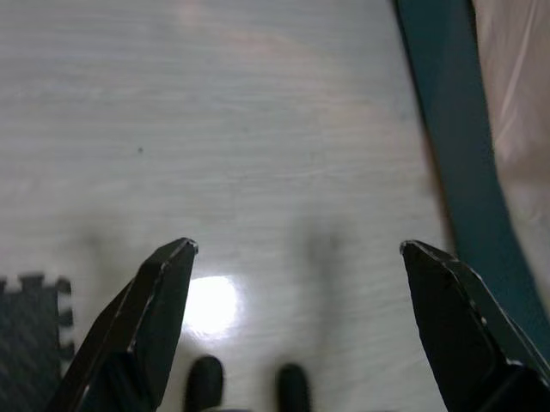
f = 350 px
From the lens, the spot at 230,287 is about 24.7 inches away.
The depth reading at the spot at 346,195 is 29.8 inches.
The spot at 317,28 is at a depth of 33.0 inches.
